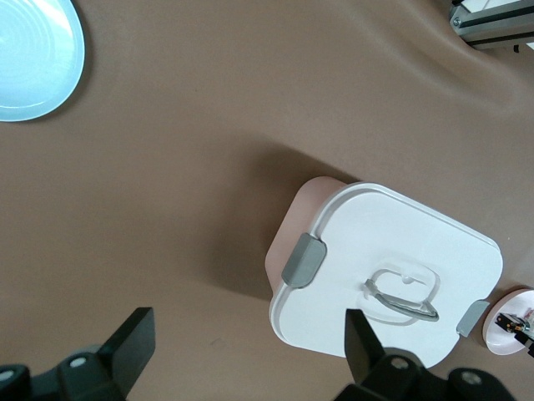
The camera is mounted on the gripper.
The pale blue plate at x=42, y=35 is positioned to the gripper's left.
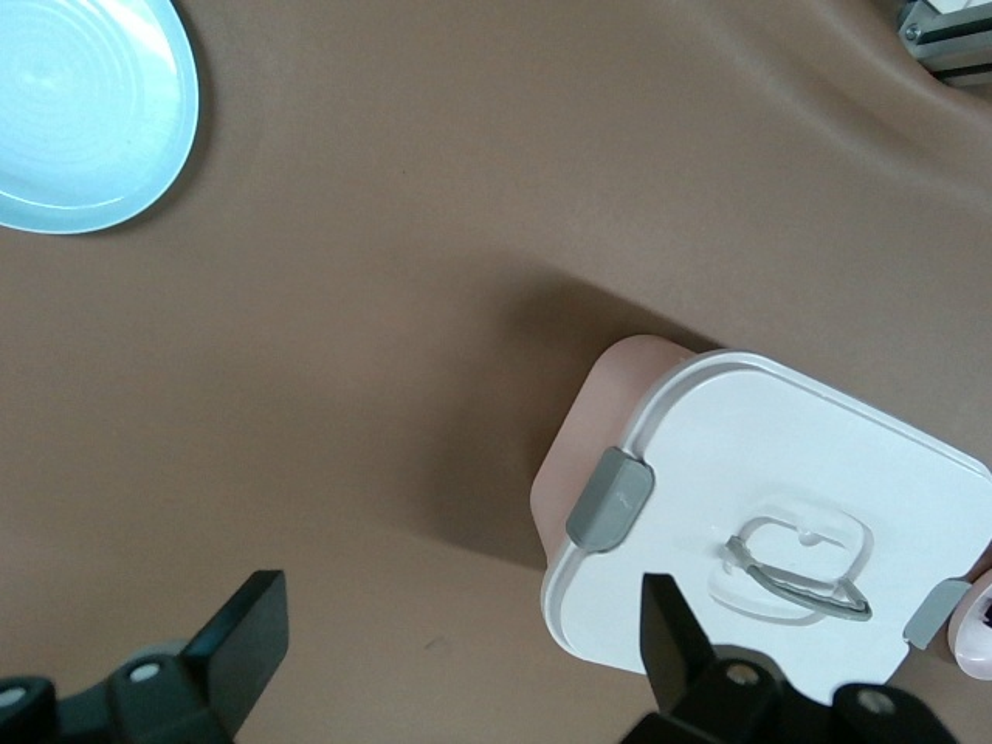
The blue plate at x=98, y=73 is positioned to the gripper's left.
